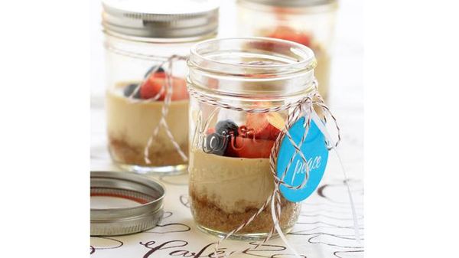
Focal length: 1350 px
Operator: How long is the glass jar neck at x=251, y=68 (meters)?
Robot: 0.069
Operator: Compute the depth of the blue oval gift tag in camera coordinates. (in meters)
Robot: 0.755
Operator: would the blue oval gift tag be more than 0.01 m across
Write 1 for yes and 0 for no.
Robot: 1
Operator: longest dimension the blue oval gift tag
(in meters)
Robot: 0.046
